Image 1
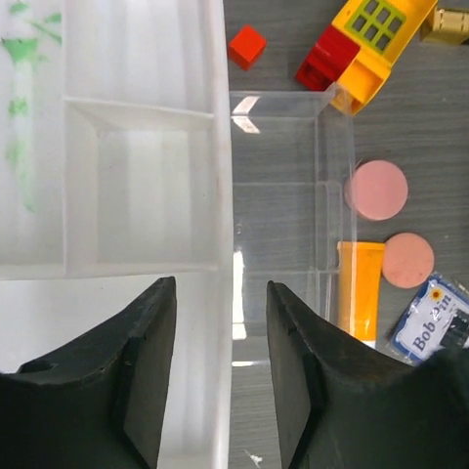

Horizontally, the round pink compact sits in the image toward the right.
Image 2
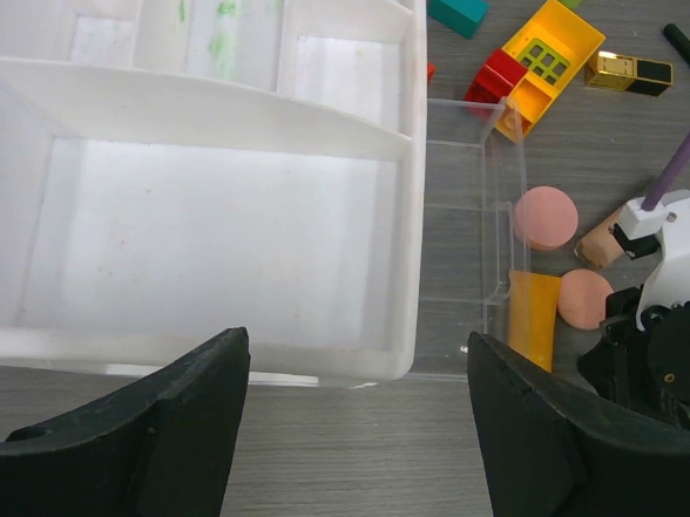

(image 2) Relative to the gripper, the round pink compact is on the right.
